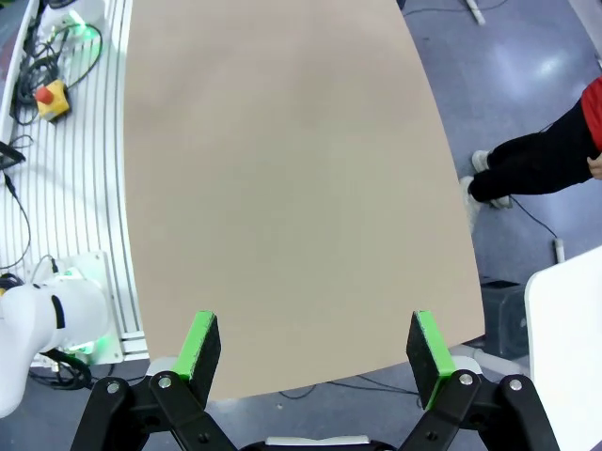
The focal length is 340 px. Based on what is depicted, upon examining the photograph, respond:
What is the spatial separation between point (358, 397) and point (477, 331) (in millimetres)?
995

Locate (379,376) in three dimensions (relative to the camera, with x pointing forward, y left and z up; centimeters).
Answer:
(141.7, -34.5, -64.2)

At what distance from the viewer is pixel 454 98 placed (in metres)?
1.630

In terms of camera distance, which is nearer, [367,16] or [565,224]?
[367,16]

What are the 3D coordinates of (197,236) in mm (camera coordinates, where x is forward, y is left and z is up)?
(541, 172, -5)

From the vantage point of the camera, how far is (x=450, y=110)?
1.616 metres

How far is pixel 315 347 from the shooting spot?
537 millimetres

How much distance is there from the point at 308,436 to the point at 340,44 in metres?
1.490

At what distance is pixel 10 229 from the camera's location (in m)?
0.629

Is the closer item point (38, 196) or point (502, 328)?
point (38, 196)

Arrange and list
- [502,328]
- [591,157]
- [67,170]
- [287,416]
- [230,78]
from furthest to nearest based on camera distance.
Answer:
[287,416] → [502,328] → [591,157] → [67,170] → [230,78]

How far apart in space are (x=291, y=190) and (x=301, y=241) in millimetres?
86

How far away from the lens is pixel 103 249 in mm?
652

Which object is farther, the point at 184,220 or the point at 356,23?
the point at 356,23

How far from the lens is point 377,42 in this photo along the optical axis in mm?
619

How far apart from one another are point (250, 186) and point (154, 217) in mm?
172

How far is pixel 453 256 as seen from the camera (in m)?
0.582

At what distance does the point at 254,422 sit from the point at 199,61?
1397mm

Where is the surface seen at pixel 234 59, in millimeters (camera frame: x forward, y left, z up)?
(584, 129, 331)

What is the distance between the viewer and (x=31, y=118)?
2.181 ft

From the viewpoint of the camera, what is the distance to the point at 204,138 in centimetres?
56.1

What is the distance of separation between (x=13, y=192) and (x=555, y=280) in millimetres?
1313

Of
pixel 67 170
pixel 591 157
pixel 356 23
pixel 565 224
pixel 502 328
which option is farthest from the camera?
pixel 565 224
